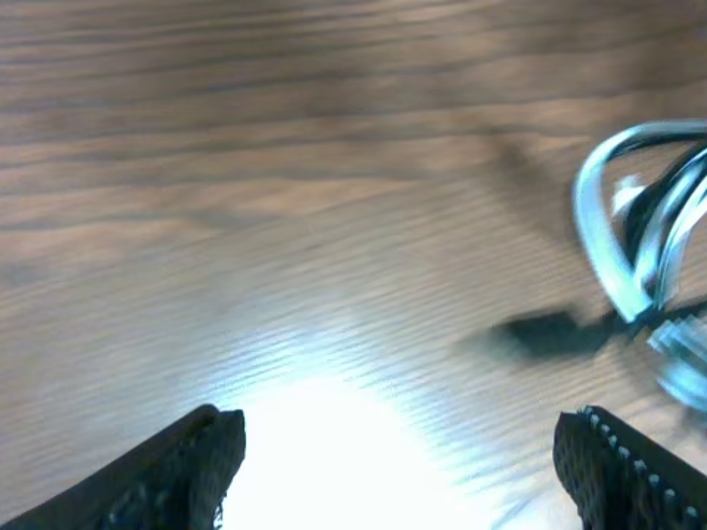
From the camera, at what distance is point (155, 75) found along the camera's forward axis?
8.46 inches

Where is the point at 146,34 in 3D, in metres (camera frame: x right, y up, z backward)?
(-0.088, 0.099, -0.214)

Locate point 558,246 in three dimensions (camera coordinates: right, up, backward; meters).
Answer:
(0.112, 0.010, -0.250)

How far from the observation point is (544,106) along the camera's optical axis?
246mm

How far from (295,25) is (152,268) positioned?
0.127 meters

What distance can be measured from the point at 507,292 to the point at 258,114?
0.151 metres

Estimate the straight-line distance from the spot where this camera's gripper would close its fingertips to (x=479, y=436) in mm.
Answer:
171

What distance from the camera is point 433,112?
23.6cm

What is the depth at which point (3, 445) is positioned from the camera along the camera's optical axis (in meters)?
0.210

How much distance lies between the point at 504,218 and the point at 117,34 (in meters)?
0.196

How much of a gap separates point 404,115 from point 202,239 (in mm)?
111

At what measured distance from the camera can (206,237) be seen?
0.221 meters

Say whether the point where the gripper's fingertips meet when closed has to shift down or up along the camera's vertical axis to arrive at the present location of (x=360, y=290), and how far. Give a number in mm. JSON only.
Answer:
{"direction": "up", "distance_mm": 21}

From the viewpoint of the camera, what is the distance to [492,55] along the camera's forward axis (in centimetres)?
24.0

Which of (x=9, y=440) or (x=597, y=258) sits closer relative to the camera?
(x=9, y=440)

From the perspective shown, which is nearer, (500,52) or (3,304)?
(3,304)

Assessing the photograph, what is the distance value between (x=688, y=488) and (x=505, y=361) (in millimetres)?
193

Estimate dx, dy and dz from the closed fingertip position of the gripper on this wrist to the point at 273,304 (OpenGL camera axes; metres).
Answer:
(-0.045, 0.016, -0.132)

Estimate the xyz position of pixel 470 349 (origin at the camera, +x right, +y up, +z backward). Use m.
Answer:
(0.061, -0.044, -0.243)

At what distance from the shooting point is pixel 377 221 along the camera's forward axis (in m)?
0.233

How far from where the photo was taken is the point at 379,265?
23.4 centimetres

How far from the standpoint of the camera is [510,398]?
0.813ft

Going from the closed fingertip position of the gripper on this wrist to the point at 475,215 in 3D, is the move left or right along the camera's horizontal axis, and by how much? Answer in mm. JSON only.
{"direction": "right", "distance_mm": 54}

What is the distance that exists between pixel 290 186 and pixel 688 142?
0.760 ft

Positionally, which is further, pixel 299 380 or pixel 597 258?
pixel 597 258
